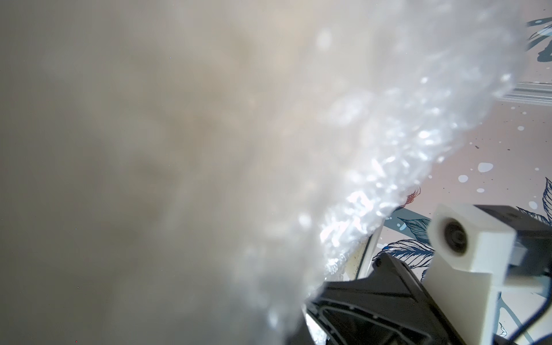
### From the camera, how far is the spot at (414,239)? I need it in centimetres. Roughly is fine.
69 centimeters.

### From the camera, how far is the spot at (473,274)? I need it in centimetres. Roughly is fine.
11 centimeters.

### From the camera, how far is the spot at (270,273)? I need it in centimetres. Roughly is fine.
7 centimeters.

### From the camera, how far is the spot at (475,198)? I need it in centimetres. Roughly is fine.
62 centimeters.

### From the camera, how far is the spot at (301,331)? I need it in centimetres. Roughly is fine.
6 centimeters.

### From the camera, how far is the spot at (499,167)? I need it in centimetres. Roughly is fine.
60 centimeters.

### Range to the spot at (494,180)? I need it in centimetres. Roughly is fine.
60 centimeters.

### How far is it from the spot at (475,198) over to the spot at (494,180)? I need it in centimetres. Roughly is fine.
7 centimeters.

